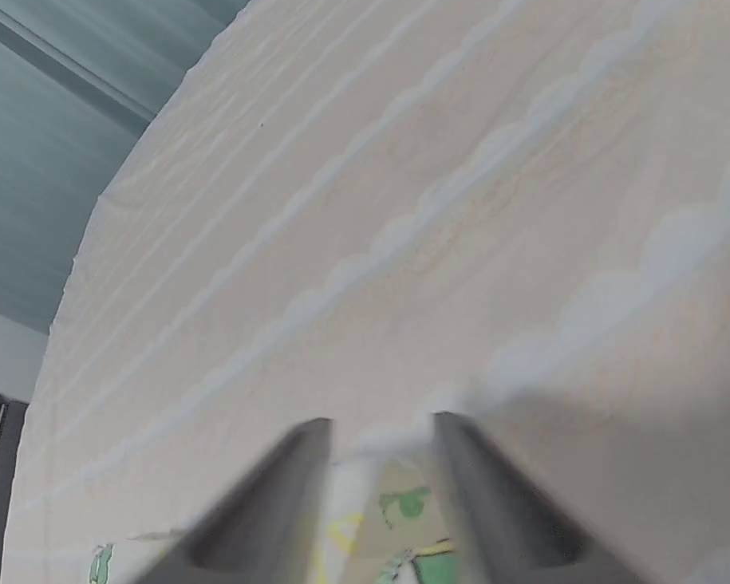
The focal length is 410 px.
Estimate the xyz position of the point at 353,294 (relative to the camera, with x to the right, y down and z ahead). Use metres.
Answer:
(-0.005, 0.001, 0.182)

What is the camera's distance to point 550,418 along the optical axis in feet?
0.358

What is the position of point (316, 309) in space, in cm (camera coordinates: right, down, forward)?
(-2.3, 0.8, 19.7)

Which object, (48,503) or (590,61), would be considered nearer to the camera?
(590,61)

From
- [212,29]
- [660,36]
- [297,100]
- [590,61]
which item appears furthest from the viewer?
[212,29]

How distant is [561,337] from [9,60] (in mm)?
1730

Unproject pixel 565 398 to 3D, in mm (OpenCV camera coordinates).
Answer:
(54, 31, 108)

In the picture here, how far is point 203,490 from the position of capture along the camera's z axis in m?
0.208

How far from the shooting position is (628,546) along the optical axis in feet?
0.277

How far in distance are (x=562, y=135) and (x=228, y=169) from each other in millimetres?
317

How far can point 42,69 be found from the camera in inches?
41.73

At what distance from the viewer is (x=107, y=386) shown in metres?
0.389

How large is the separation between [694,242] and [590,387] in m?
0.048

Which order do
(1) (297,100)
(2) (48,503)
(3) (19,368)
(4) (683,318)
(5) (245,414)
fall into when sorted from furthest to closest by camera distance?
(3) (19,368) > (2) (48,503) > (1) (297,100) > (5) (245,414) > (4) (683,318)

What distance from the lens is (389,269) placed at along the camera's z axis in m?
0.171

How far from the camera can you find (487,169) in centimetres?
15.3

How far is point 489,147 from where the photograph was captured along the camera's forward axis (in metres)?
0.155

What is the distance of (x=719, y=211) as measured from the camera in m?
0.089

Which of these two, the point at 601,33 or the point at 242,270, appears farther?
the point at 242,270

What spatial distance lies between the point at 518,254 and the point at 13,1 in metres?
1.649

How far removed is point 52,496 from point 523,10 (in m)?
0.655

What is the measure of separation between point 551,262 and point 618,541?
80 mm

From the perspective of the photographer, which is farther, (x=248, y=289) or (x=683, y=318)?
(x=248, y=289)
